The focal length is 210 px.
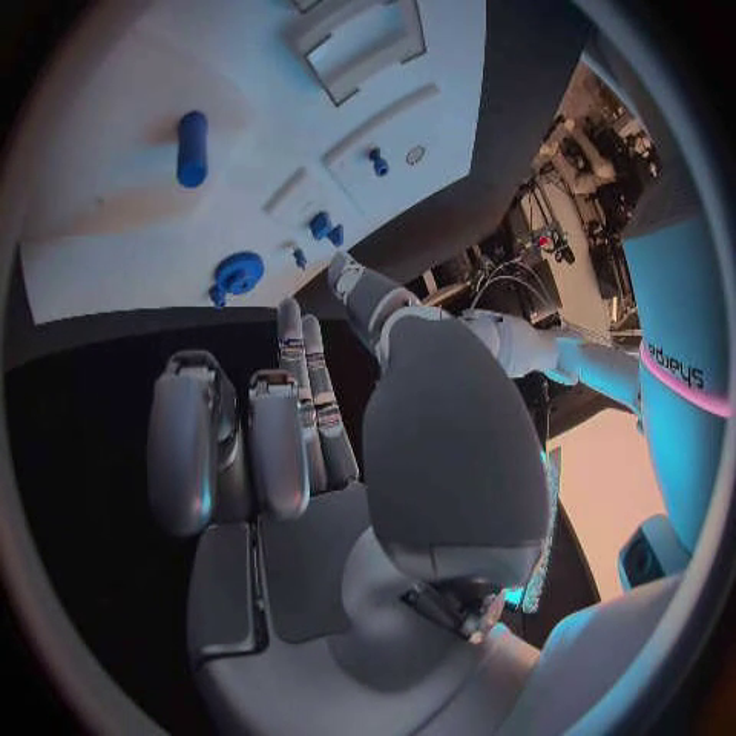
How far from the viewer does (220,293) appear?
0.215 m

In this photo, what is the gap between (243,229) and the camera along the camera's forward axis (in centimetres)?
16.7

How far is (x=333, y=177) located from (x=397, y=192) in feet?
0.330

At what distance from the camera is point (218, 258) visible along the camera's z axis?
17.9 centimetres

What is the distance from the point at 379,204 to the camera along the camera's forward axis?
0.233 meters

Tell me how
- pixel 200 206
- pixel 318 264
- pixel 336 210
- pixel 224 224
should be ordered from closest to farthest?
1. pixel 200 206
2. pixel 224 224
3. pixel 336 210
4. pixel 318 264

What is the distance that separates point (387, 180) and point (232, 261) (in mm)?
186

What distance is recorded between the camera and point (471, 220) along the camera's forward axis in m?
0.397

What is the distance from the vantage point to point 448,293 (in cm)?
153.6

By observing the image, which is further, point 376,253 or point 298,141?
point 376,253

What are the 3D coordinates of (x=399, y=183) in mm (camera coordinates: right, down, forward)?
(42, -173, 206)

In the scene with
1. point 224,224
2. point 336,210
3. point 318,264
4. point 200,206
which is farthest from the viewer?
point 318,264

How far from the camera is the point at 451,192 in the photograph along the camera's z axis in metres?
0.266

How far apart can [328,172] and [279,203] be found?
5.2 cm

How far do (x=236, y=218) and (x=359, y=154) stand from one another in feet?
0.395

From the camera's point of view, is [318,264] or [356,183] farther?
[318,264]

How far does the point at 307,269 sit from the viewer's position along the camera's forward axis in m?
0.309

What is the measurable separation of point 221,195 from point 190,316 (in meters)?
0.198

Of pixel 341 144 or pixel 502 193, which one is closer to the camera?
pixel 341 144

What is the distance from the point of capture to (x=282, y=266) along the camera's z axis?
266 mm

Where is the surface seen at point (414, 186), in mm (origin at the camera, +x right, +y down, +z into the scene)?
(66, -186, 224)

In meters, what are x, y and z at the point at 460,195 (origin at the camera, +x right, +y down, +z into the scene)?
(0.165, -0.232, 0.284)

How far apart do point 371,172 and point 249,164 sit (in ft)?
0.384
